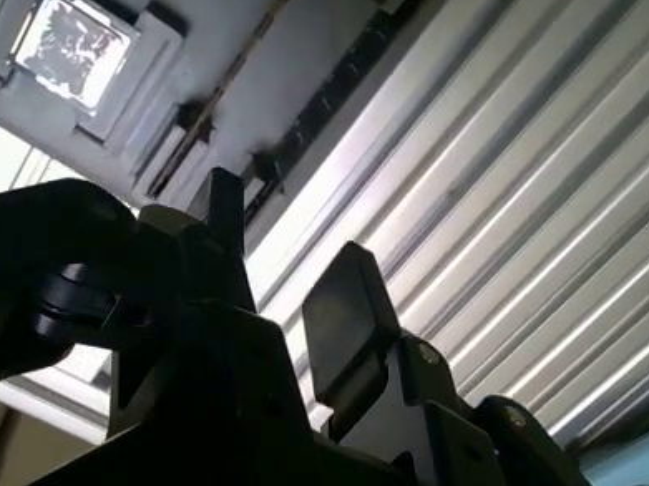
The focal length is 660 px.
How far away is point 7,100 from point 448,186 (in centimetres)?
18.6

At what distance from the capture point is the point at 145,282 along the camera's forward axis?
9.6 centimetres

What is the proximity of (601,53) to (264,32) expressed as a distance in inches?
5.35

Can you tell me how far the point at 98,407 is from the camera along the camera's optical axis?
32.8cm

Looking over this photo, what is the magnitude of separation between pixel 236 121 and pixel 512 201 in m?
0.128

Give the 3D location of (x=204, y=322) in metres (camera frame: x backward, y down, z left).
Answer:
(-0.091, 0.011, 0.017)

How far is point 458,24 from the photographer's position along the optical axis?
26.2cm

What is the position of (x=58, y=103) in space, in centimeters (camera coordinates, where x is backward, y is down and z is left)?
(-24.5, -5.4, 10.2)

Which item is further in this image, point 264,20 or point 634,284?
point 634,284

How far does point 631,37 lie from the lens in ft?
0.895

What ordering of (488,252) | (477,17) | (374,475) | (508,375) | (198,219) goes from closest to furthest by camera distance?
1. (374,475)
2. (198,219)
3. (477,17)
4. (488,252)
5. (508,375)

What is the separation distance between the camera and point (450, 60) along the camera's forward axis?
26.8 centimetres

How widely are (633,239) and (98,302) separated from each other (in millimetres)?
282

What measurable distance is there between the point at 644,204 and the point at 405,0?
0.155m

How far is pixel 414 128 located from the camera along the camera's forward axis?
27.9 cm

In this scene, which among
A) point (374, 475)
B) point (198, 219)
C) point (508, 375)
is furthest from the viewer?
point (508, 375)

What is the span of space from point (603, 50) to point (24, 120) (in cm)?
23.2

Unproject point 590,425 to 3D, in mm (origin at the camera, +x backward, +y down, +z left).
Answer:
(-368, 100, -144)

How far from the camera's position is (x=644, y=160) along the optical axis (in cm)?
29.8

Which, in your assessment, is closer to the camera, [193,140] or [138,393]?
[138,393]

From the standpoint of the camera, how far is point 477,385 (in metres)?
0.347

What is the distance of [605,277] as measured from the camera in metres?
0.324

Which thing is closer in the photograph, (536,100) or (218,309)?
(218,309)
